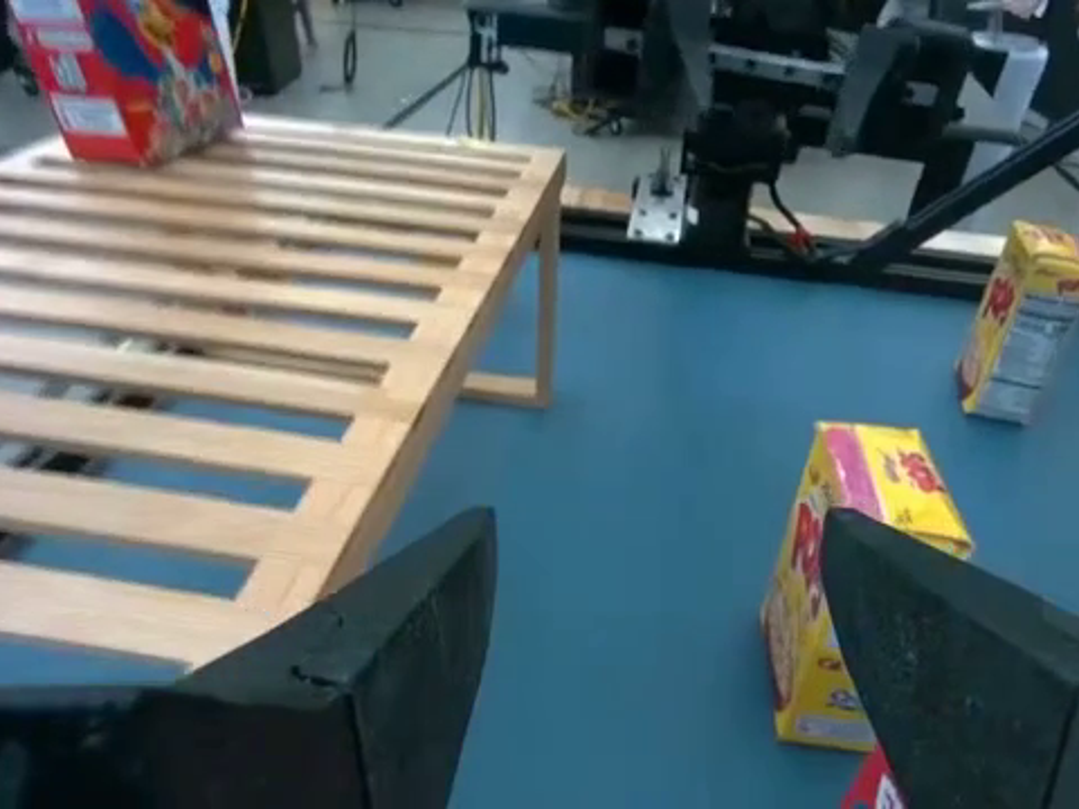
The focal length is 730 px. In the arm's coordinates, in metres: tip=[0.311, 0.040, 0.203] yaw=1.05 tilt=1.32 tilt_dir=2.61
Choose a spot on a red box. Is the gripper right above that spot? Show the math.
Red box: at (127, 57)
Spot straight below the gripper: below the picture
Gap right in the picture ≈ -0.219 m
Gap up in the picture ≈ 0.269 m
Picture right, in the arm's axes = (cos(yaw), sin(yaw)) = (cos(1.05), sin(1.05)) = (0.498, 0.867)
Picture up, in the arm's axes = (-sin(yaw), cos(yaw)) = (-0.867, 0.498)
Move = gap right × picture right + gap up × picture up = -0.219 × (0.498, 0.867) + 0.269 × (-0.867, 0.498) = (-0.342, -0.056) m
Goal = tip + move = (0.311, 0.040) + (-0.342, -0.056) = (-0.031, -0.016) m
Length of the move = √((-0.342)² + (-0.056)²) = 0.347 m
Lined up (within 0.02 m)? 0.347 ≥ 0.02, so no
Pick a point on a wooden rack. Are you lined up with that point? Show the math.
Wooden rack: at (176, 257)
Spot straight below the gripper: below the picture
Gap right in the picture ≈ -0.167 m
Gap up in the picture ≈ 0.176 m
Picture right, in the arm's axes = (cos(yaw), sin(yaw)) = (cos(1.05), sin(1.05)) = (0.498, 0.867)
Picture up, in the arm's axes = (-sin(yaw), cos(yaw)) = (-0.867, 0.498)
Move = gap right × picture right + gap up × picture up = -0.167 × (0.498, 0.867) + 0.176 × (-0.867, 0.498) = (-0.236, -0.057) m
Goal = tip + move = (0.311, 0.040) + (-0.236, -0.057) = (0.075, -0.017) m
Length of the move = √((-0.236)² + (-0.057)²) = 0.243 m
Lined up (within 0.02 m)? 0.243 ≥ 0.02, so no
